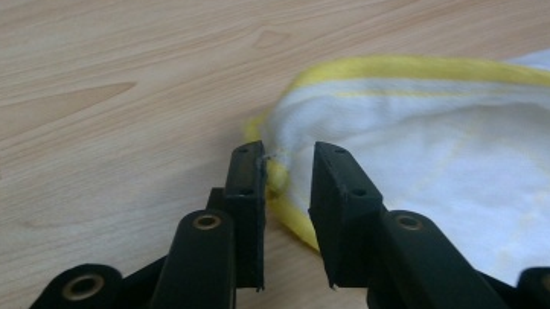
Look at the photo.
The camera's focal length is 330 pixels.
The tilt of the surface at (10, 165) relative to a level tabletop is 0 degrees.
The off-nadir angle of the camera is 27 degrees.
